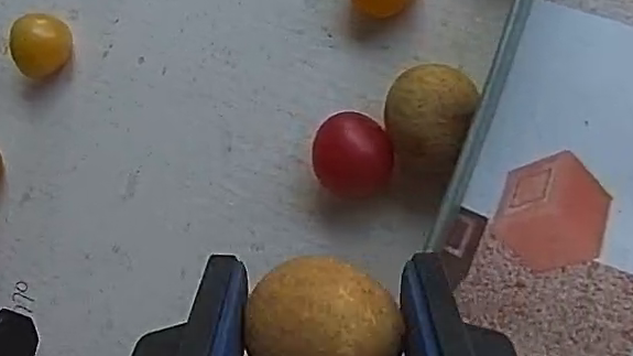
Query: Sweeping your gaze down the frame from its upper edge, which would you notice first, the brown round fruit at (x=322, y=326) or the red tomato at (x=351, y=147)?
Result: the red tomato
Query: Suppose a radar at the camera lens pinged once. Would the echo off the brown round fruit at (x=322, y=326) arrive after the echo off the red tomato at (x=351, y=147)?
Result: no
